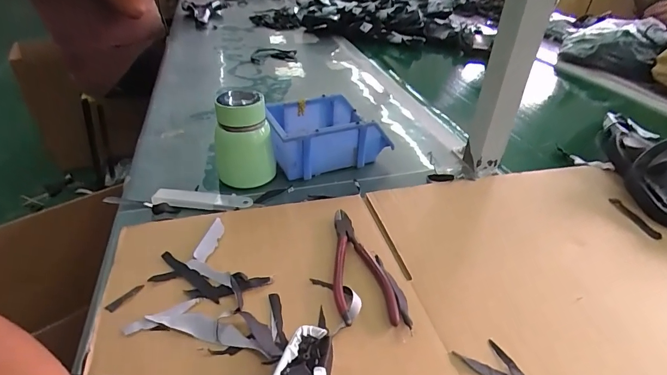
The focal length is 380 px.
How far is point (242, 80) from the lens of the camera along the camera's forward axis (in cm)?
93.6

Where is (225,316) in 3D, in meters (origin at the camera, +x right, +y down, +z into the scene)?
(-0.097, 0.116, 0.341)

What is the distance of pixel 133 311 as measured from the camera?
352 millimetres

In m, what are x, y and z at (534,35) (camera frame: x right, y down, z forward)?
(0.256, -0.193, 0.483)

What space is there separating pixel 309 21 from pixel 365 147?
2.697 ft

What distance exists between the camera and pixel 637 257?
0.43 meters

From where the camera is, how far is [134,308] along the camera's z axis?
0.35m

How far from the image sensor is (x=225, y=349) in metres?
0.32

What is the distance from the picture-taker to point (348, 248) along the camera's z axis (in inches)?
16.78

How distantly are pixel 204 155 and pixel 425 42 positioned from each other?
833mm

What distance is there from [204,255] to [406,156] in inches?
13.18

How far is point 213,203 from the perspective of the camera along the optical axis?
48.7 centimetres

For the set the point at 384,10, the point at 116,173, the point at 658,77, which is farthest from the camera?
the point at 116,173

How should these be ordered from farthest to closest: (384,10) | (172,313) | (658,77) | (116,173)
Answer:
(116,173) > (384,10) > (658,77) > (172,313)

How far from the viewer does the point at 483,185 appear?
0.53 m

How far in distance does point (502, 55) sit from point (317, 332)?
0.41m

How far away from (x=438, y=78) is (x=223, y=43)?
2.303 feet

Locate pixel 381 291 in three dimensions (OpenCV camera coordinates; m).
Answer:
(0.047, 0.103, 0.375)

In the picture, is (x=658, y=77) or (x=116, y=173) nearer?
(x=658, y=77)

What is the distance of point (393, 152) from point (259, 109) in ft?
0.73

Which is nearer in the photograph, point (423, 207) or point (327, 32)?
point (423, 207)

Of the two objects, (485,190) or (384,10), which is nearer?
(485,190)

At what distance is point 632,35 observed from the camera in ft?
3.22
